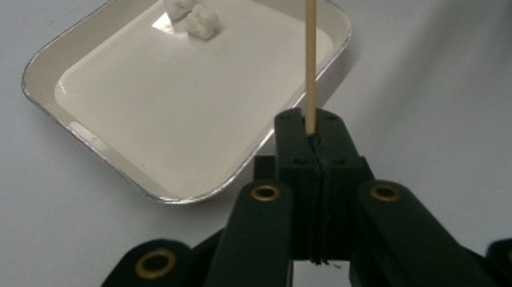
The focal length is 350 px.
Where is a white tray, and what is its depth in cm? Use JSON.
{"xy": [169, 98], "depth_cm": 20.0}
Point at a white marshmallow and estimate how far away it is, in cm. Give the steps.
Position in the image: (203, 24)
Edge pixels: (187, 15), (217, 30)
Apparent span = sqrt((217 - 187)^2 + (30 - 15)^2) = 34 px
Real span: about 2.1 cm
Depth = focal length * real span / apparent span = 350 * 2.1 / 34 = 21.6 cm
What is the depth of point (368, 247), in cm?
6.8
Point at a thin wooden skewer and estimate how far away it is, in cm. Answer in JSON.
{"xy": [310, 125], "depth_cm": 9.5}
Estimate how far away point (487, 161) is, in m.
0.165
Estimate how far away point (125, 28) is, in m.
0.237
